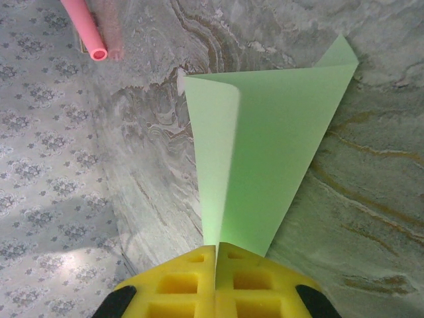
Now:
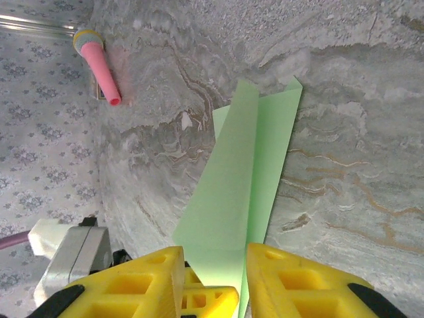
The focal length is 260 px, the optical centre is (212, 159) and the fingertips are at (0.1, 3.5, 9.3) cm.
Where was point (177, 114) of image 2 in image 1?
[171, 71]
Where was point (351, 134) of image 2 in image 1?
out of view
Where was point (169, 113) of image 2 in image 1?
[160, 70]
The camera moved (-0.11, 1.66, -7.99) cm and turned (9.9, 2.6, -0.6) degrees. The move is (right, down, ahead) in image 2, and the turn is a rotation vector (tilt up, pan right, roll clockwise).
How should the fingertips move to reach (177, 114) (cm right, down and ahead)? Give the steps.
Same point in image 1: (171, 71)
Lens distortion: small
Corrected for the turn = (171, 71) rotated by (-9.9, -2.6, 0.6) degrees = (161, 118)
Parallax in x = 161 - 177 = -16 px
Pixels from centre = 161 - 212 = -51 px
Depth = (focal length * move right - pixels from centre * move ahead) / parallax = (260 * (-0.11) - (-51) * (-7.99)) / (-16) = (-28.6 - 407.49) / (-16) = -436.09 / (-16) = 27.3 cm
Right of the camera = (x - centre x) * depth / focal length = (177 - 212) * 27.3 / 260 = -3.7 cm
Down from the camera = (y - centre y) * depth / focal length = (114 - 159) * 27.3 / 260 = -4.7 cm
From the fingertips = (right, down, depth) - fingertips = (-3.7, -4.7, 27.3) - (0.1, 3.5, 9.3) = (-3.8, -8.2, 18.0) cm
Between the fingers? no
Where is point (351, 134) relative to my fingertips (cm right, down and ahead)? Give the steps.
Same point in image 1: out of view, so can't triangulate
Estimated depth ≈ 12.4 cm
Right of the camera = (x - centre x) * depth / focal length = (351 - 212) * 12.4 / 260 = 6.6 cm
Down from the camera = (y - centre y) * depth / focal length = (134 - 159) * 12.4 / 260 = -1.2 cm
From the fingertips = (right, down, depth) - fingertips = (6.6, -1.2, 12.4) - (0.1, 3.5, 9.3) = (6.5, -4.7, 3.1) cm
Between the fingers? no
